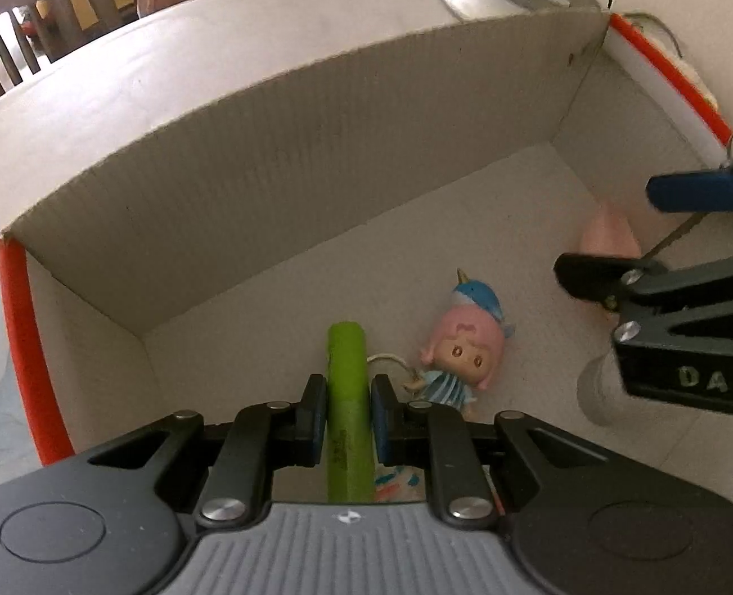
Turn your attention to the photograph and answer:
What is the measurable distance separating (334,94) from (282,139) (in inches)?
0.91

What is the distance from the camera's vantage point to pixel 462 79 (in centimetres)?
15.2

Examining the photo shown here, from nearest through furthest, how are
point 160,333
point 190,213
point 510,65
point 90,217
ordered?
point 90,217
point 190,213
point 510,65
point 160,333

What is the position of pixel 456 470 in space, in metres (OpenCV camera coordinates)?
(0.017, 0.033, 0.074)

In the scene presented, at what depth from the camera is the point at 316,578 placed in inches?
1.85

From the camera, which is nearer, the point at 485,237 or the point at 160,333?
the point at 160,333

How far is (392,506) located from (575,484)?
0.033 meters

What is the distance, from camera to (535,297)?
20.6 cm

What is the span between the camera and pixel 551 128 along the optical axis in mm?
226

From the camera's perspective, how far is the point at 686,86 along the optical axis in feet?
0.442

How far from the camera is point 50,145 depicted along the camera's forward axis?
22.7cm

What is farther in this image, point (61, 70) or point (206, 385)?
point (61, 70)

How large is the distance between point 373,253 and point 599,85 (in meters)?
0.157

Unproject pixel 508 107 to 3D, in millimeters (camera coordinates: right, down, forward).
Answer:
(71, -94, 186)

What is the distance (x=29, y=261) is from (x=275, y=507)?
0.104 metres

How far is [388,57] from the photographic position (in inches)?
4.90

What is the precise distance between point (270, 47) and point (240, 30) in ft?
0.130

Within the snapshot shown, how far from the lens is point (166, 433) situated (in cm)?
8.3

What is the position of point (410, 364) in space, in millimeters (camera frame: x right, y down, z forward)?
(20, 31, 190)

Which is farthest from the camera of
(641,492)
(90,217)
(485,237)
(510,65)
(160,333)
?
(485,237)

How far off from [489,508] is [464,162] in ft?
0.617

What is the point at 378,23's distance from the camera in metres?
0.284

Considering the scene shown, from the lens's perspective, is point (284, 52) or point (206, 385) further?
point (284, 52)
